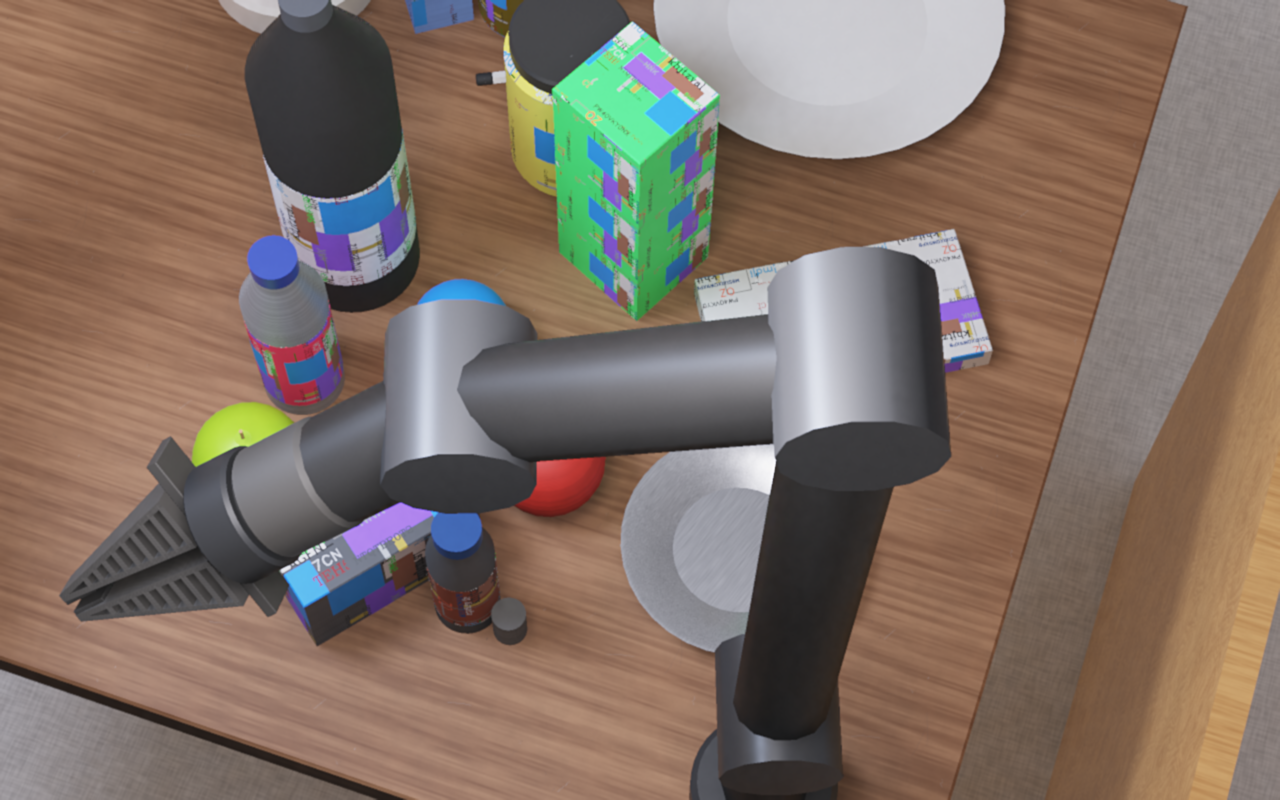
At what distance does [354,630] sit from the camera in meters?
1.561

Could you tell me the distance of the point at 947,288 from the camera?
1.643m

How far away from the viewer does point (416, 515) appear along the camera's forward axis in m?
1.515

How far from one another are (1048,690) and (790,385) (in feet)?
5.000

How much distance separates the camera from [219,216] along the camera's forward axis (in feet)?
5.532

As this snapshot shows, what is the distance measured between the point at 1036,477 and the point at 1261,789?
2.891ft

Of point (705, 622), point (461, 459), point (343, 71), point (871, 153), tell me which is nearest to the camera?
point (461, 459)

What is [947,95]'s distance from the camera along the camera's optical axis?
5.624 ft

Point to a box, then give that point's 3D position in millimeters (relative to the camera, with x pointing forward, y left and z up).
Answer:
(634, 169), at (1477, 3, 139)

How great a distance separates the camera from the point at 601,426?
101.5cm

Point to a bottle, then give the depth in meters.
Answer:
[462,572], 1.472 meters

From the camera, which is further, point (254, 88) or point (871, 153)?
point (871, 153)

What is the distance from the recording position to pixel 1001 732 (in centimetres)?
237.9

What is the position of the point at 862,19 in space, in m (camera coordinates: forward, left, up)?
(1.754, -0.159, 0.272)

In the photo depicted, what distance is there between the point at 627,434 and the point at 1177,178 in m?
1.750

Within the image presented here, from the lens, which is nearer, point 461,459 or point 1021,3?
point 461,459

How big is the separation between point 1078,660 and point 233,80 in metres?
1.098

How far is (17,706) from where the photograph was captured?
238.0 cm

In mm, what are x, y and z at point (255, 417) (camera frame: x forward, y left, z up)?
(1552, 243, -11)
